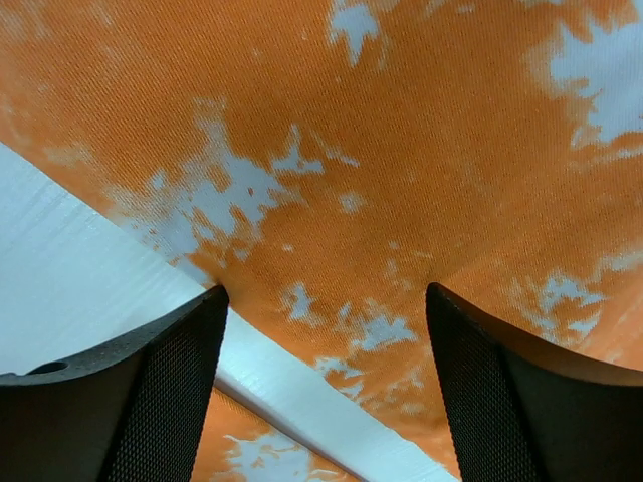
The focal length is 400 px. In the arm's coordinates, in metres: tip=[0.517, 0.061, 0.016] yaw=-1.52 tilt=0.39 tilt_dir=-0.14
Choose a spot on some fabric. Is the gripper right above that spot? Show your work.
Fabric: at (323, 158)
Where the gripper would land: (322, 291)
Error right in the picture ≈ 0.001 m
Error up in the picture ≈ 0.052 m
Picture right, in the arm's axes = (cos(yaw), sin(yaw)) = (cos(-1.52), sin(-1.52)) = (0.051, -0.999)
Picture up, in the arm's axes = (-sin(yaw), cos(yaw)) = (0.999, 0.051)
Move = error right × picture right + error up × picture up = 0.001 × (0.051, -0.999) + 0.052 × (0.999, 0.051) = (0.052, 0.002) m
Goal = tip + move = (0.517, 0.061) + (0.052, 0.002) = (0.569, 0.063) m
Distance to move = √(0.052² + 0.002²) = 0.052 m
Lined up (within 0.02 m)? 0.052 ≥ 0.02, so no
